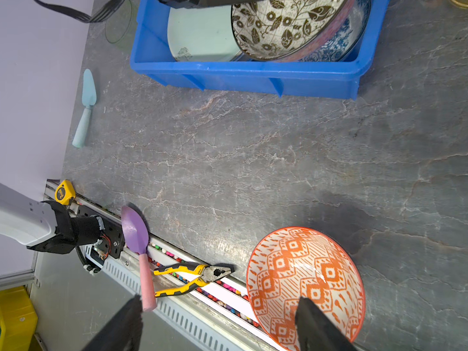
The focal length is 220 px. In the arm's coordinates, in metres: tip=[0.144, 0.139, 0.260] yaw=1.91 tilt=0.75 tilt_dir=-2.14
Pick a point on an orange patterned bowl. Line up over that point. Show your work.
Orange patterned bowl: pixel (305, 268)
Spot straight below the gripper: (298, 245)
Gap right in the picture ≈ 0.005 m
Gap up in the picture ≈ -0.027 m
Picture right, in the arm's axes = (cos(yaw), sin(yaw)) = (cos(1.91), sin(1.91)) = (-0.333, 0.943)
Picture up, in the arm's axes = (-sin(yaw), cos(yaw)) = (-0.943, -0.333)
Move = gap right × picture right + gap up × picture up = 0.005 × (-0.333, 0.943) + (-0.027) × (-0.943, -0.333) = (0.024, 0.014) m
Goal = tip + move = (0.144, 0.139) + (0.024, 0.014) = (0.168, 0.153) m
Distance to move = √(0.024² + 0.014²) = 0.028 m
Lined up to begin with (within 0.02 m)? 0.028 ≥ 0.02, so no
